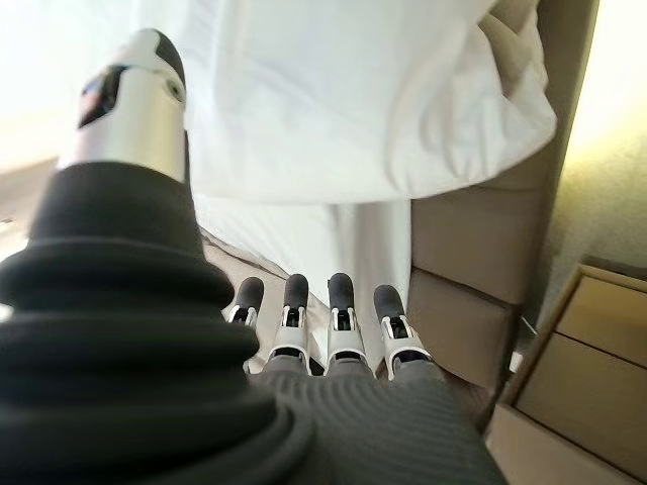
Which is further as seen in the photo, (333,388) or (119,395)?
(333,388)

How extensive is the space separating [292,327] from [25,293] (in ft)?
0.265

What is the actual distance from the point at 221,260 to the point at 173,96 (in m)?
0.629

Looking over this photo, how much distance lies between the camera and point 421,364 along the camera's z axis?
0.092 meters

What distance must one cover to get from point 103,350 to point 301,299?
3.59 inches

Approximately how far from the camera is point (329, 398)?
0.072m

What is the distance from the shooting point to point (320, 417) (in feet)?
0.218

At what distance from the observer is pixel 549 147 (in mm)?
293

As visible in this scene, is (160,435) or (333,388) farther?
(333,388)

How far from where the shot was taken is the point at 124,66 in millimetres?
63

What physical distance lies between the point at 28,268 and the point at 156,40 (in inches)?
2.26

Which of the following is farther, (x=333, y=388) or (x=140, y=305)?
(x=333, y=388)

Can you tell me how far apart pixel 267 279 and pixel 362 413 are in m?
0.500

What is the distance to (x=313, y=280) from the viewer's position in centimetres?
47.5

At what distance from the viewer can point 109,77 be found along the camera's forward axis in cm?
6.1

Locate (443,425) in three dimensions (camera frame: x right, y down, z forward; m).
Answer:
(0.032, 0.040, 0.066)

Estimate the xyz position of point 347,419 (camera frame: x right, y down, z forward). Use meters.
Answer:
(0.011, 0.039, 0.067)

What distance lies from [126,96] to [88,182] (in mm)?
21

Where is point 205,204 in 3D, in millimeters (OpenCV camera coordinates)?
(-205, -92, 657)

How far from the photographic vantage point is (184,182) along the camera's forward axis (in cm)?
6.5

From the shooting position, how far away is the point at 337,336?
10.9cm
